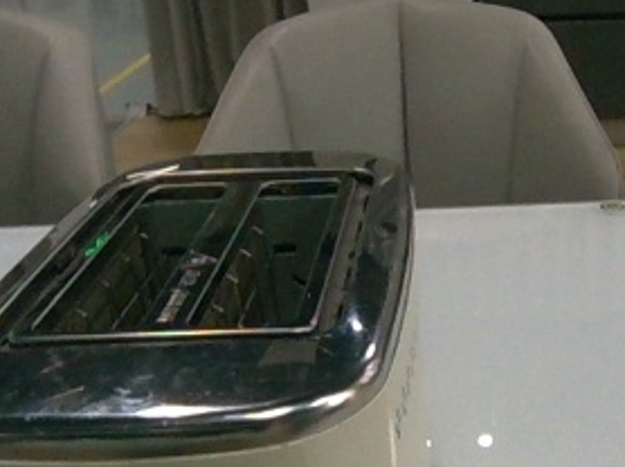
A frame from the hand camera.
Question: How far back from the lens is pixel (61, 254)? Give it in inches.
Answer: 14.8in

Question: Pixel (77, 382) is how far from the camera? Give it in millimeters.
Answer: 276mm

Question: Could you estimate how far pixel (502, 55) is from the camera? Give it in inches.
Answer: 41.4in

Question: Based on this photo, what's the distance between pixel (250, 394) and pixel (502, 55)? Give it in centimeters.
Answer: 86.4cm

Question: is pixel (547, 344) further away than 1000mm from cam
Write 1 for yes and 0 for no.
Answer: 0

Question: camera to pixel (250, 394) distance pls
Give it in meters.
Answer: 0.261m

